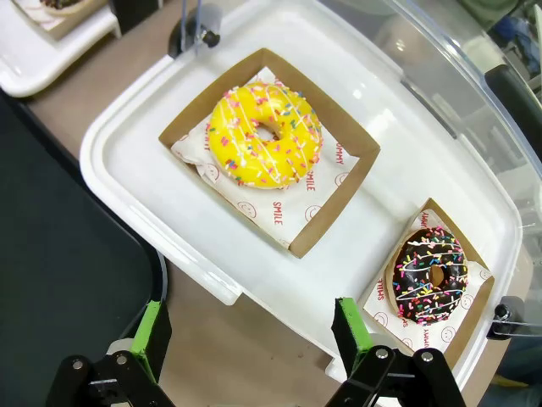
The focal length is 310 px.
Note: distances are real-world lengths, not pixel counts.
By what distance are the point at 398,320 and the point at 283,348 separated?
116 millimetres

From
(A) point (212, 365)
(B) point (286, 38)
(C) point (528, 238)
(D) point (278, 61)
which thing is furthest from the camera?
(C) point (528, 238)

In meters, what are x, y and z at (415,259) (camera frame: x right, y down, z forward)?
(0.127, 0.044, 0.248)

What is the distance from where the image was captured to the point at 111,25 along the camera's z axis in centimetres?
23.2

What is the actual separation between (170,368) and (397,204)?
0.865 feet

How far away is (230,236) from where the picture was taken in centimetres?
24.4

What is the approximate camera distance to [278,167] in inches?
8.97

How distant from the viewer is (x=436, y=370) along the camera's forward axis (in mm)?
78

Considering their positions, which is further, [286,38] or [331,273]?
[286,38]

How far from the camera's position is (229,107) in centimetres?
23.0

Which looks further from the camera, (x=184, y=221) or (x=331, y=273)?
(x=331, y=273)

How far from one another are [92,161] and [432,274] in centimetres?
30.6

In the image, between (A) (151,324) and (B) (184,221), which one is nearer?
(A) (151,324)

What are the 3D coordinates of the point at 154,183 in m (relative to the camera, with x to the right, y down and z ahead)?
(-0.094, -0.021, 0.235)

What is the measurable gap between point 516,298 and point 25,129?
1.787 feet

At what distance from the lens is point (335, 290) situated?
26.1 centimetres

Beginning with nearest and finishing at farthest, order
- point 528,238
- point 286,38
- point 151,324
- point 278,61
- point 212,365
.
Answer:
point 151,324
point 212,365
point 278,61
point 286,38
point 528,238

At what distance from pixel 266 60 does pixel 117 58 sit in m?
0.148

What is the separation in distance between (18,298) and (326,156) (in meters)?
0.314

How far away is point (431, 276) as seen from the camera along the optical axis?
0.249m

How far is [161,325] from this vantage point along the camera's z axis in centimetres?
11.8

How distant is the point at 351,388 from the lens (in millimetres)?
75

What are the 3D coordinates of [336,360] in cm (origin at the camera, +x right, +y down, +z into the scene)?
(5.5, 12.7, 23.3)
